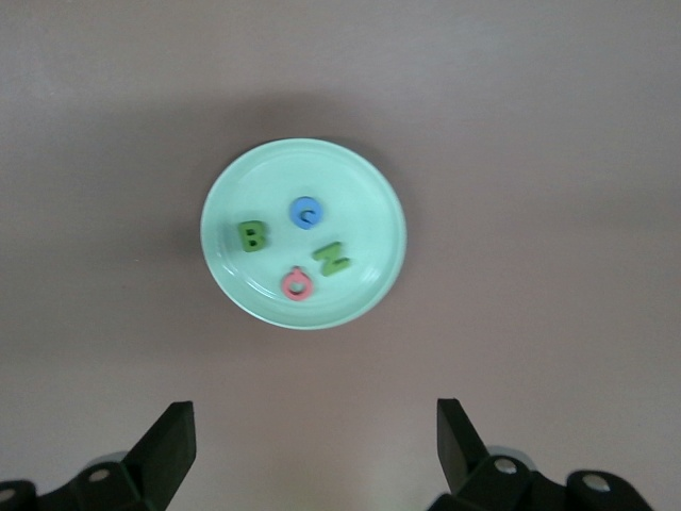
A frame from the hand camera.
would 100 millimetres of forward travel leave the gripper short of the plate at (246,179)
yes
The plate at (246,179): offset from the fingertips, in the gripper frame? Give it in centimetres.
left 8.1 centimetres, then up 10.7 centimetres, then forward 25.0 centimetres
